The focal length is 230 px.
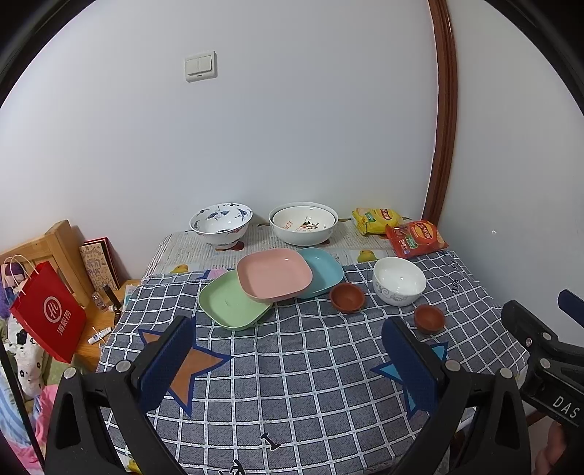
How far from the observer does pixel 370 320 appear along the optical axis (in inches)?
15.90

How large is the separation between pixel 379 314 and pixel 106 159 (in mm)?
900

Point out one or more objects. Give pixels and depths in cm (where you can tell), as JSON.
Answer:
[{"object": "small brown bowl", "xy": [346, 297], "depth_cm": 45.0}, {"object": "red paper bag", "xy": [47, 311]}, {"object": "checked tablecloth", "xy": [292, 366], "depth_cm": 33.8}, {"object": "blue-patterned bowl", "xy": [221, 223], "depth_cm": 67.6}, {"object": "white bowl", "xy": [399, 280], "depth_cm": 47.0}]

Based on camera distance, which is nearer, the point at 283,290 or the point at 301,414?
the point at 301,414

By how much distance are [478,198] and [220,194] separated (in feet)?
2.791

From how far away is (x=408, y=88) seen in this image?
51.5 centimetres

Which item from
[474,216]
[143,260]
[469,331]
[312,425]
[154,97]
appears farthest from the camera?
[143,260]

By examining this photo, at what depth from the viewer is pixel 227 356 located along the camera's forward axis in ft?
1.133

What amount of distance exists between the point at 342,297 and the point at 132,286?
0.727m

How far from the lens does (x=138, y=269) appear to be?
76.7 centimetres

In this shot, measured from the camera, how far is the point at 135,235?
68.8 centimetres

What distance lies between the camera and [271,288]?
448 millimetres

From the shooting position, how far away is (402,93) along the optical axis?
1.729 ft

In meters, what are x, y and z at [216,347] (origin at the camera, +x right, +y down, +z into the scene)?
(-0.126, 0.164, 0.359)

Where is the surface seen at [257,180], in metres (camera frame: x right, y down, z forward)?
(-0.094, -0.227, 0.660)

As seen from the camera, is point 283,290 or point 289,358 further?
point 283,290

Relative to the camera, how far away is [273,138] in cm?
59.1

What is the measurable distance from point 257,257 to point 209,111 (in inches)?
17.24
